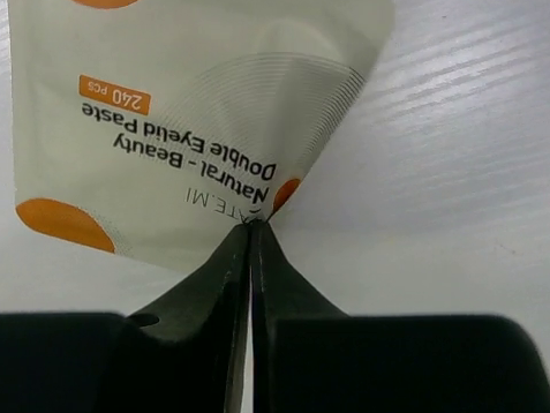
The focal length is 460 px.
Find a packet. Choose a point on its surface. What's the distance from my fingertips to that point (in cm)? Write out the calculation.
Where the fingertips would meet: pixel (252, 234), depth ≈ 14.9 cm
Packet: pixel (174, 91), depth ≈ 13.4 cm
Ahead = object depth − fingertip depth = 13.4 − 14.9 = -1.5 cm
Right of the fingertips ≈ -2.2 cm
Down from the fingertips ≈ -4.4 cm
Total distance = √(ahead² + right² + down²) = √((-1.5)² + (-2.2)² + (-4.4)²) = 5.1 cm
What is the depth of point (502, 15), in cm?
12.3
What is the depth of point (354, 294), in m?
0.17
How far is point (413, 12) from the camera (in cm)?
12.5
